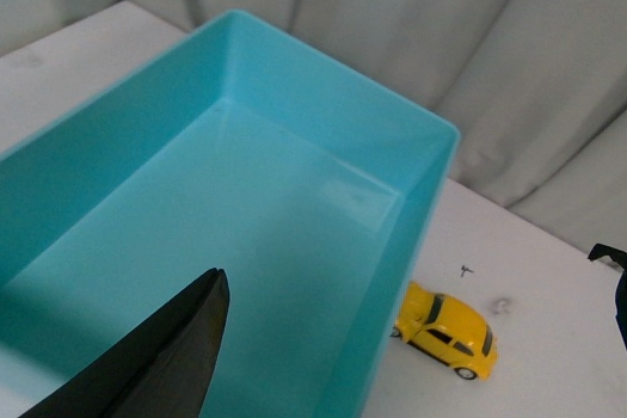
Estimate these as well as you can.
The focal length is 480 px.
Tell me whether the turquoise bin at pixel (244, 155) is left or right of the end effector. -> Left.
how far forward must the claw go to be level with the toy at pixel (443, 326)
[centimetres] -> About 18.7 cm.
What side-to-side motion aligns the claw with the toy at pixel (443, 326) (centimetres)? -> Right: 5.0 cm.
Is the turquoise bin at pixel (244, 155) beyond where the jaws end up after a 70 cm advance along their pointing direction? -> No.
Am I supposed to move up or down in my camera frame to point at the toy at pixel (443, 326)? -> Down.
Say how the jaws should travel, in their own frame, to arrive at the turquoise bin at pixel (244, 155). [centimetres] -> Left: 13.2 cm, down: 15.1 cm, forward: 33.6 cm.
